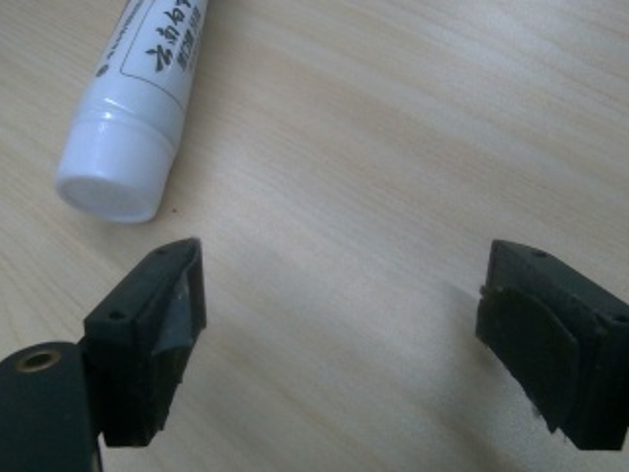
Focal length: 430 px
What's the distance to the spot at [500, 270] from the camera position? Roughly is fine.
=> 9 centimeters
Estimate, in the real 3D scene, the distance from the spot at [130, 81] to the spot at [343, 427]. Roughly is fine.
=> 11 centimeters
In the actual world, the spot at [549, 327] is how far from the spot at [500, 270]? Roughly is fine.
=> 2 centimeters
